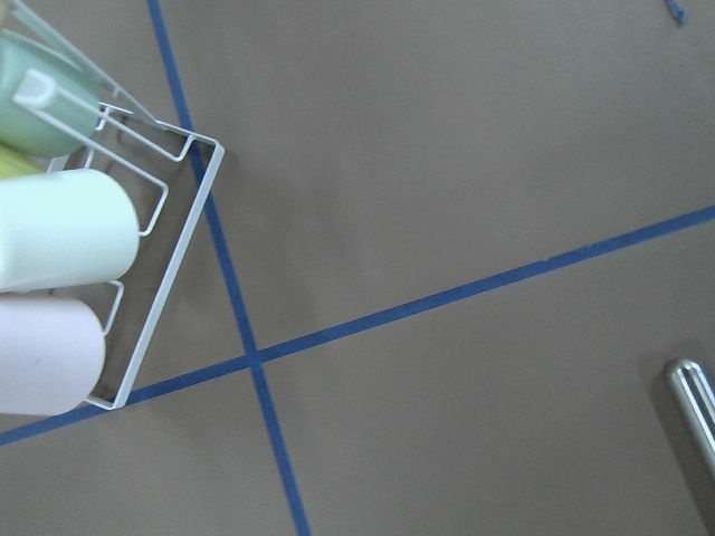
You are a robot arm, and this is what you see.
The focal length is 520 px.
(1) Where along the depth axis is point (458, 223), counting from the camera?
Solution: 0.400 m
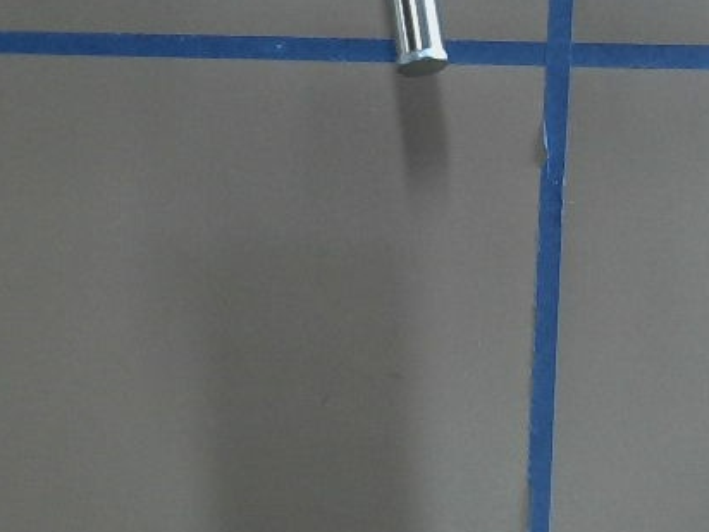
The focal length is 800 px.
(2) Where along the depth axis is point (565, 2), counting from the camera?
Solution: 0.323 m
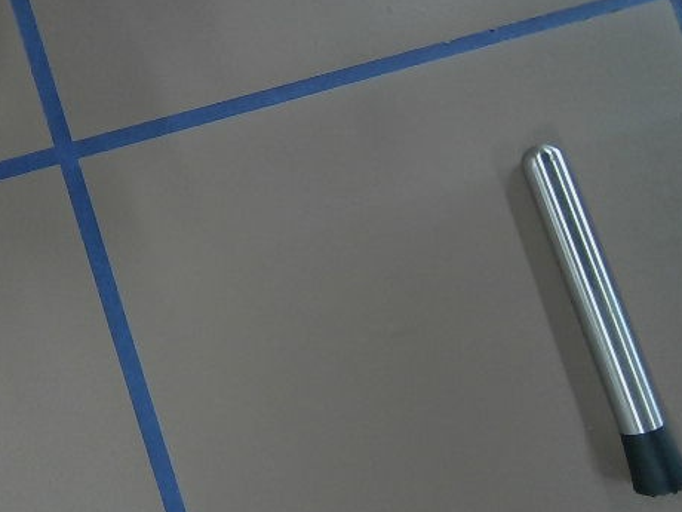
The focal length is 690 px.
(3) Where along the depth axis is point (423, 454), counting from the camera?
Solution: 0.398 m
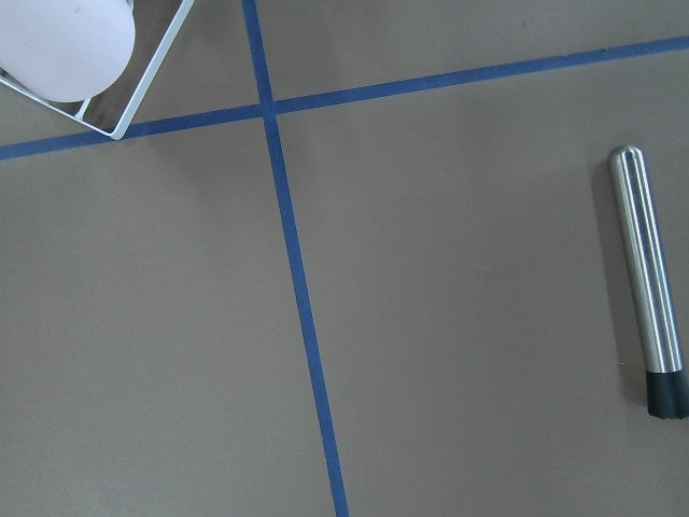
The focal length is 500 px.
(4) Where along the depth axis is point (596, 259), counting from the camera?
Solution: 0.394 m
